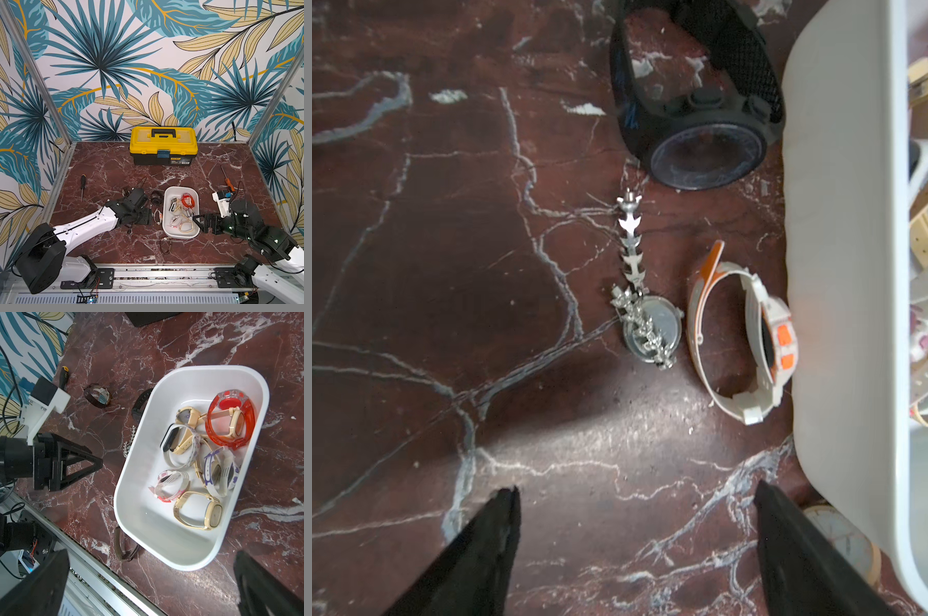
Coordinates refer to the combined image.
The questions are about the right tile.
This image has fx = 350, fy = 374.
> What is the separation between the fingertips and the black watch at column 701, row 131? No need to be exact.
Something like 11 centimetres.
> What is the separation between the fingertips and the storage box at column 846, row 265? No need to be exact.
Something like 10 centimetres.
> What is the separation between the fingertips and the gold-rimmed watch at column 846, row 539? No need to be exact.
Something like 13 centimetres.
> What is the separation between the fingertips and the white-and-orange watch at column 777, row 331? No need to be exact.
Something like 8 centimetres.
